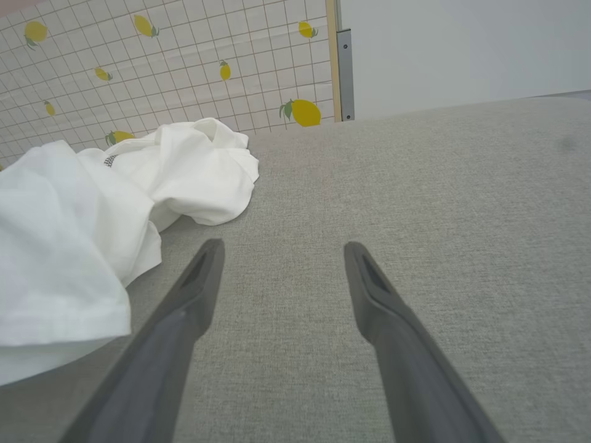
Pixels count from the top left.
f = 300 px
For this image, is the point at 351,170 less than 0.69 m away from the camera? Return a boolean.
true
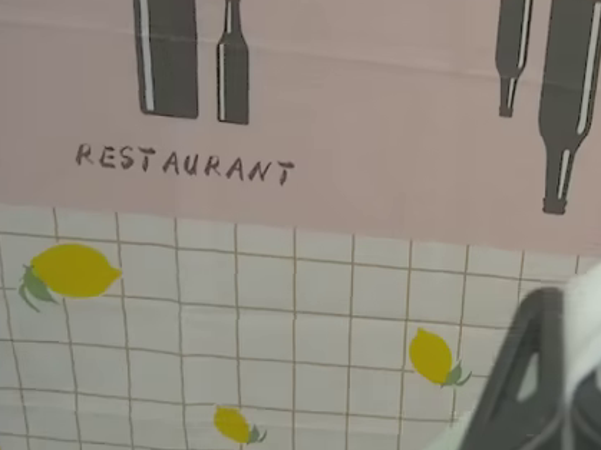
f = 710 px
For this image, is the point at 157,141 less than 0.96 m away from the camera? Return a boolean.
true
